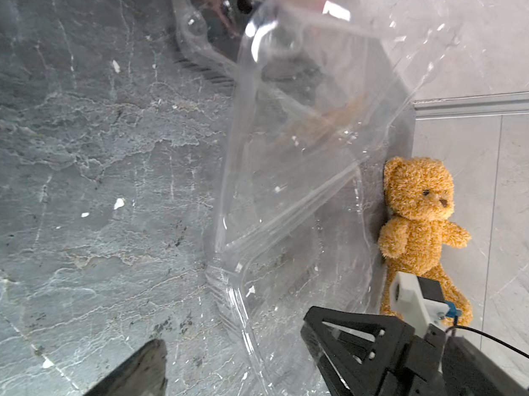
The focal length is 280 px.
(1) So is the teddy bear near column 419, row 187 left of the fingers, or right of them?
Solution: right
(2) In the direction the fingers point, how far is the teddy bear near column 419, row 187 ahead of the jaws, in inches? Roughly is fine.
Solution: 15 in along the approach axis.
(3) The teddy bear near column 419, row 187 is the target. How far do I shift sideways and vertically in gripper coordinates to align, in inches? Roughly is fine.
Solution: You'd move 8 in right and 5 in down.
